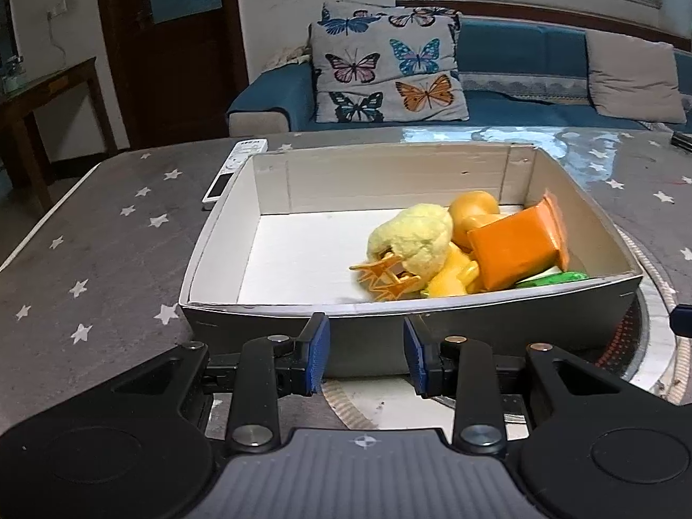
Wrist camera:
As the camera sees it, getting the box at <277, 246> to the yellow plush chick at <412, 243> takes a move of 10.7 cm right, 0.6 cm up and 8.5 cm back.
compared to the box at <277, 246>, the orange toy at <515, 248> is more to the right in this shot.
